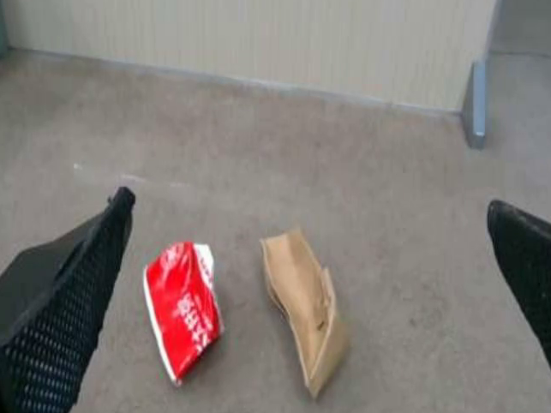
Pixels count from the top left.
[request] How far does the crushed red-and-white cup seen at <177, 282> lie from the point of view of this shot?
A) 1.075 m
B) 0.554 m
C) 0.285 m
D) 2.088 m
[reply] B)
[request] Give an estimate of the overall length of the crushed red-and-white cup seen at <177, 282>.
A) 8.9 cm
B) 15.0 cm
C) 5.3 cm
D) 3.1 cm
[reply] B)
